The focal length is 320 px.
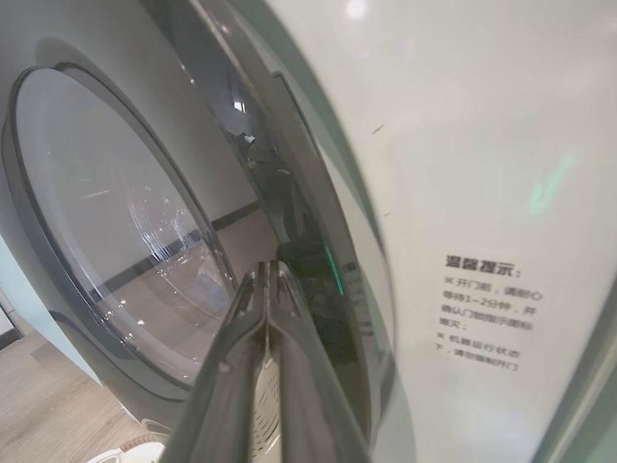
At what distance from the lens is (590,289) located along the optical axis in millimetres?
84

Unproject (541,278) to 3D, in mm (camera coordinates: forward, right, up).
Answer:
(88, 61, -12)

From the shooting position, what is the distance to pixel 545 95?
70mm

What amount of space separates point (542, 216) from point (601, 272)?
20 mm

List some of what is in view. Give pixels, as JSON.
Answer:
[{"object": "door", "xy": [129, 211]}]

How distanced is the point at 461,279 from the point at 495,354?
0.030 meters

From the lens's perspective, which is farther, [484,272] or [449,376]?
[449,376]

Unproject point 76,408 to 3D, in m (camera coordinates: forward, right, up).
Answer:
(0.651, -0.539, -0.416)

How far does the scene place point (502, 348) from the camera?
0.103 meters

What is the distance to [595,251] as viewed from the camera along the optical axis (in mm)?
79

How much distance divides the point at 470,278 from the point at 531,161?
0.119 ft

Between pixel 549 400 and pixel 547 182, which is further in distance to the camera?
pixel 549 400

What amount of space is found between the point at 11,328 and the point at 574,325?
52.36 inches

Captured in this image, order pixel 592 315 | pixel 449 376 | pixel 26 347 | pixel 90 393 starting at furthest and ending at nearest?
pixel 26 347 → pixel 90 393 → pixel 449 376 → pixel 592 315

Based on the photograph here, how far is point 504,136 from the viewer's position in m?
0.077

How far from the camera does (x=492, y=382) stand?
0.111m

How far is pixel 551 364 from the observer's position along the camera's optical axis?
0.323 feet

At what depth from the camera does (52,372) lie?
29.72 inches
